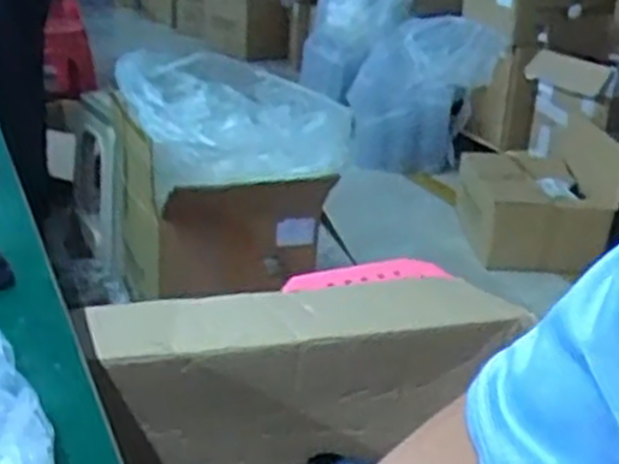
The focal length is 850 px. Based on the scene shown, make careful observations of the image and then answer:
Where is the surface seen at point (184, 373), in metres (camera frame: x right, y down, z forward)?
(-0.111, 0.125, 0.746)

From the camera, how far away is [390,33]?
2.857 meters

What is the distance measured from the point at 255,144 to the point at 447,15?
1.323 m

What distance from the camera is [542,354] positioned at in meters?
0.322

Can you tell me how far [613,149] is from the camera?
2.301 metres

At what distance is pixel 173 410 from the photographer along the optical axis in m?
0.761

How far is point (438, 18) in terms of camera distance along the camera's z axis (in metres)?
2.750

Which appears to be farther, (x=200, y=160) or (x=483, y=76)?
(x=483, y=76)

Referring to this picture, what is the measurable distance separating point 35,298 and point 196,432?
0.653ft

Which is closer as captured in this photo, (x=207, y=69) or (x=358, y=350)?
(x=358, y=350)

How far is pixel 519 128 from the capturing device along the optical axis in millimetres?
2754

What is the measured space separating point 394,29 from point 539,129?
62.3cm

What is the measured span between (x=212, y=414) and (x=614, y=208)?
5.739 ft

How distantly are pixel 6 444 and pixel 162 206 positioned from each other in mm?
1173

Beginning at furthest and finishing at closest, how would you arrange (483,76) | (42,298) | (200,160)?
(483,76) > (200,160) > (42,298)

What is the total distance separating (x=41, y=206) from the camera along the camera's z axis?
106.28 inches

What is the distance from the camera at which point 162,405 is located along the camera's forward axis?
0.756 meters

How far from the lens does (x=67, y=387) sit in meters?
0.562

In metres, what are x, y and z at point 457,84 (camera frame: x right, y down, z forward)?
(0.476, -0.475, 2.743)

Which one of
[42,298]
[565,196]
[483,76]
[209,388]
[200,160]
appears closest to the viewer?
[42,298]

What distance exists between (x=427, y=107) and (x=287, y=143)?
1.310 meters

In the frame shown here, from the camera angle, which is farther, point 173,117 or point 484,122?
point 484,122

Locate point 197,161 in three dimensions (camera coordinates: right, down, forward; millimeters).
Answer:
(-208, -131, 1569)
